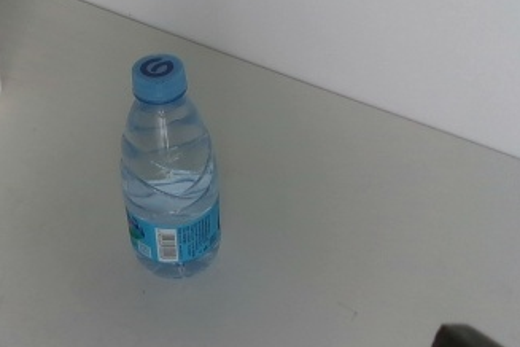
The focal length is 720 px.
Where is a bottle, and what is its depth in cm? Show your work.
Location: (167, 156)
Opposite edges: (121, 169), (214, 162)
Size in pixels = √((214 - 121)² + (169 - 162)²) = 93 px
Real size ≈ 6.0 cm
Distance from the camera = focal length · real size / size in pixels = 720 · 6.0 / 93 = 46.5 cm
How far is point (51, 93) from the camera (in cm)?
69.5
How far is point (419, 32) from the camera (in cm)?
57.4
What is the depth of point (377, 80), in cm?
62.7
